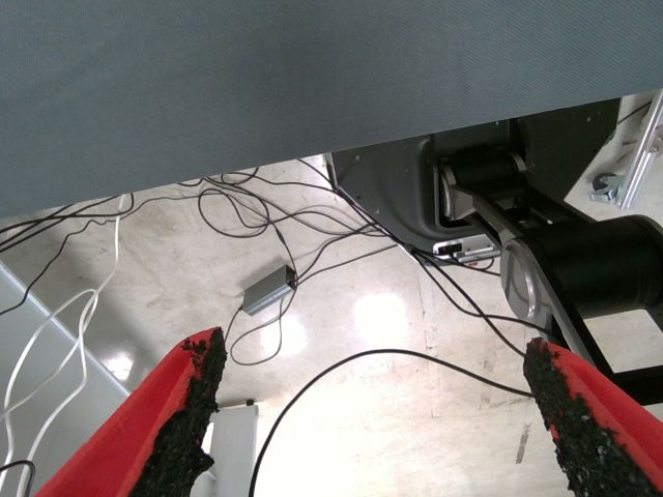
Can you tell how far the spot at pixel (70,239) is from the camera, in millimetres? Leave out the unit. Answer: 1349
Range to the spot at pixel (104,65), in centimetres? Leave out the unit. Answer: 17.8
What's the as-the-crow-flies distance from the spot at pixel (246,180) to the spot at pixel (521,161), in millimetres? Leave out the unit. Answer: 807
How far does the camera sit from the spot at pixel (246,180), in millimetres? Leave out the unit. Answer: 1288
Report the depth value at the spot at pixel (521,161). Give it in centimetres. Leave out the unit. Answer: 87.3
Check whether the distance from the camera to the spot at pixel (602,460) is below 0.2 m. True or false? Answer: true
